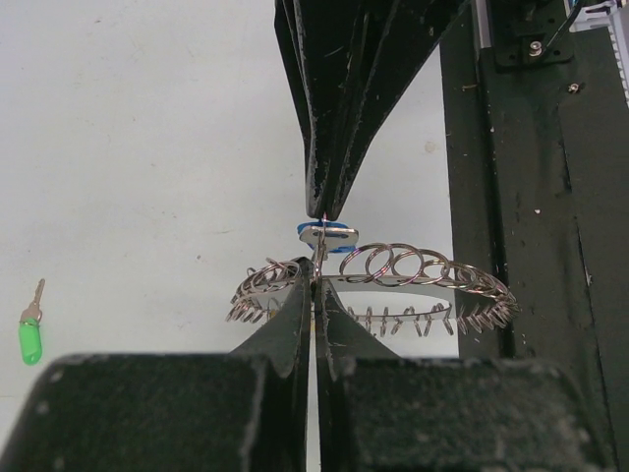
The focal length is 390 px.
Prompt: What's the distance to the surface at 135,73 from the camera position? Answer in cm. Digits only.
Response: 49.9

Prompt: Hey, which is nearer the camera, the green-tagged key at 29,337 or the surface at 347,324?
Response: surface at 347,324

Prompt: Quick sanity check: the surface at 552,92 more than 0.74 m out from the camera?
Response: Nope.

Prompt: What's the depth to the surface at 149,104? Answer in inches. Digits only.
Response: 18.7

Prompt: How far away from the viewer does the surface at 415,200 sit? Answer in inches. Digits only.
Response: 14.4

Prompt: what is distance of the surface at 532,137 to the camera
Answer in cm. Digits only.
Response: 35.9

